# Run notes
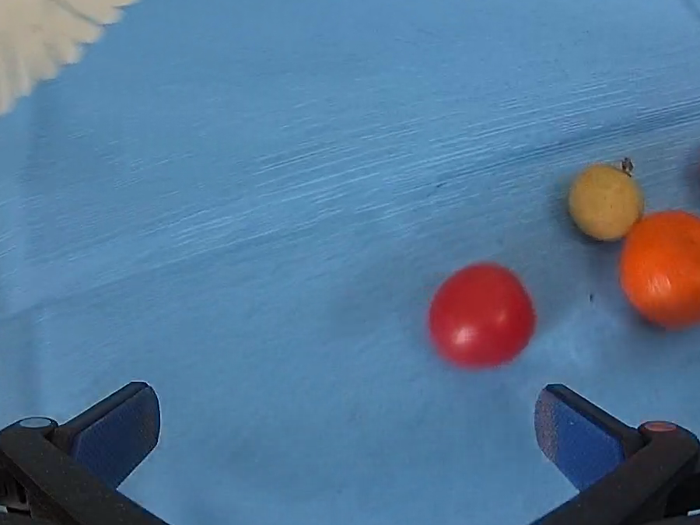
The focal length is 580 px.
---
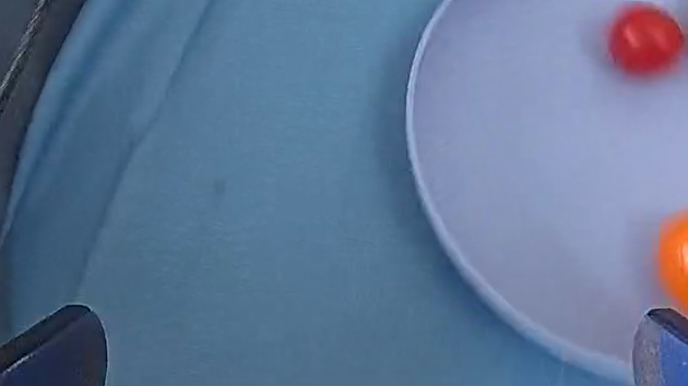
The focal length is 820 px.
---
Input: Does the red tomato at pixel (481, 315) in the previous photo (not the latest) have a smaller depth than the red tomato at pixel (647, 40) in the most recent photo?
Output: Yes
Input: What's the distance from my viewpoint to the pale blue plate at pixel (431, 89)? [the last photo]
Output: 30.1 cm
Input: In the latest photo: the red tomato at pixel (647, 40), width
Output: 3.1 cm
